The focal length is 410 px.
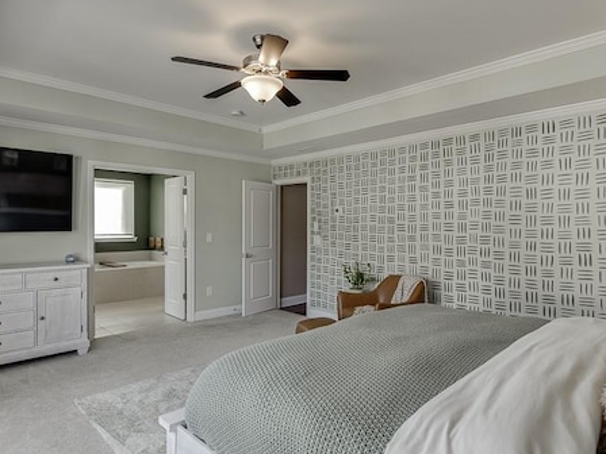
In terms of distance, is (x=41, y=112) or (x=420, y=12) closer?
(x=420, y=12)

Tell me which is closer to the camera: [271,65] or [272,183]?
[271,65]

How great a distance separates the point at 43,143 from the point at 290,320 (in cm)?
358

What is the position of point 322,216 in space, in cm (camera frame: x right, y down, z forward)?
(28, -14, 572)

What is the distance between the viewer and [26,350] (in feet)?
12.4

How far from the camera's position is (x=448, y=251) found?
439cm

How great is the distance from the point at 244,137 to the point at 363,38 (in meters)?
2.68

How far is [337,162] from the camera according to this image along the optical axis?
548 centimetres

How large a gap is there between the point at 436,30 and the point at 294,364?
95.1 inches

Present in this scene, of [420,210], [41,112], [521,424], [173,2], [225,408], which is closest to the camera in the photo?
[521,424]

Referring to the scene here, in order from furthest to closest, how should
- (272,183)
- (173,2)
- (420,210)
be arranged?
(272,183)
(420,210)
(173,2)

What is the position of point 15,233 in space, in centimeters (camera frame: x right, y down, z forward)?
(-287, 6, 409)

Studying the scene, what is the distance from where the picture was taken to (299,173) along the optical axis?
601cm

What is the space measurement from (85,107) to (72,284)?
1.74 m

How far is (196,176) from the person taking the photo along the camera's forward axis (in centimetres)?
552

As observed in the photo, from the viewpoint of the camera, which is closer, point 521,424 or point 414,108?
point 521,424

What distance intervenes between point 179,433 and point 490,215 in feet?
11.4

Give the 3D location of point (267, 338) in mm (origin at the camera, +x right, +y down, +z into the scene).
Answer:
(-410, 1284, 4701)

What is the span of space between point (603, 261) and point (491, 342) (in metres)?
2.21

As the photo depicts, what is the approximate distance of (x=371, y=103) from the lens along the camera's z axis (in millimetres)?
4232

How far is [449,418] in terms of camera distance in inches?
44.7

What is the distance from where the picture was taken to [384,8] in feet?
8.38

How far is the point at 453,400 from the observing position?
4.03 feet
